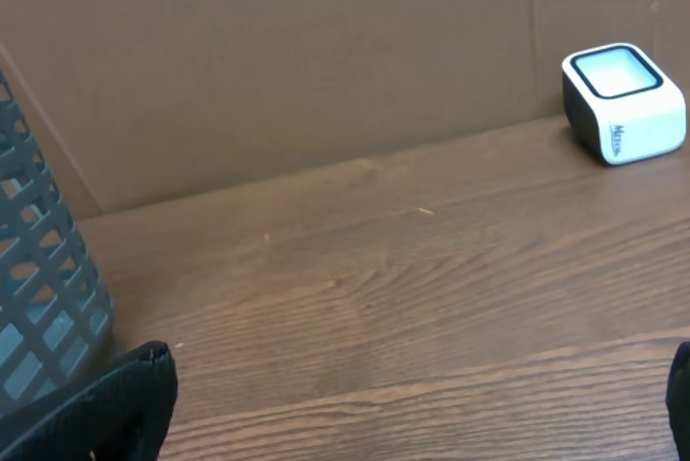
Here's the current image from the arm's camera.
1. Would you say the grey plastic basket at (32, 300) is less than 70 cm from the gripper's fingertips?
yep
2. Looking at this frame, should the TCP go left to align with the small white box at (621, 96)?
nope
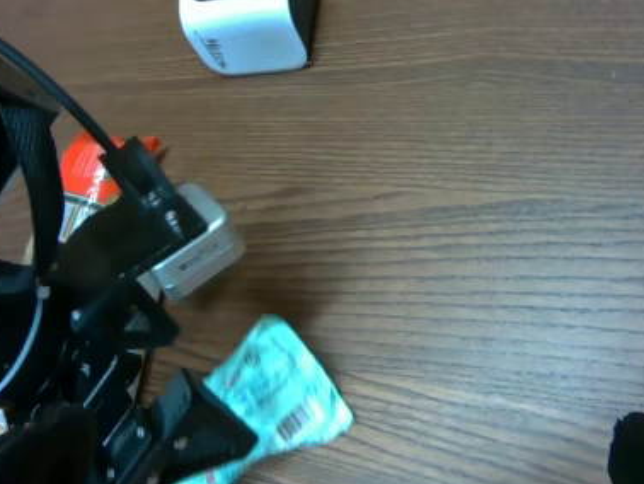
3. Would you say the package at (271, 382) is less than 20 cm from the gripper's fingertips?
nope
